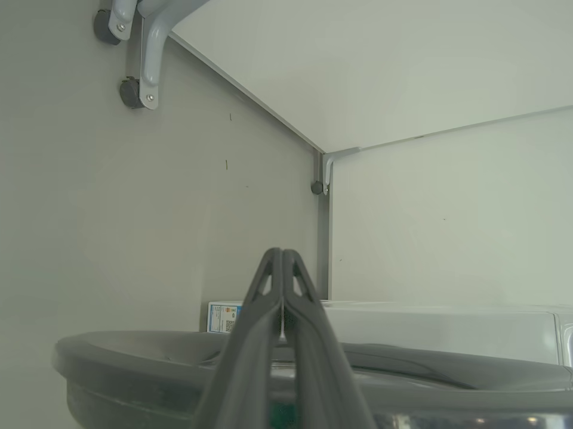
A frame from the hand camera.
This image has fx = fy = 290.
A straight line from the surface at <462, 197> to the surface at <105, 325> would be 1007 mm long.
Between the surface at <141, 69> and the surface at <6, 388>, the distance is 570 mm.
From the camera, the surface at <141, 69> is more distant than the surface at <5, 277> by 188 mm.
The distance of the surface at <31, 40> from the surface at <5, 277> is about 347 mm.
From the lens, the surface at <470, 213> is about 888 mm away.
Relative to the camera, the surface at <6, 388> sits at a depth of 367 mm.
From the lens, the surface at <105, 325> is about 489 mm away.
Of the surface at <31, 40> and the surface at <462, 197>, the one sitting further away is the surface at <462, 197>.
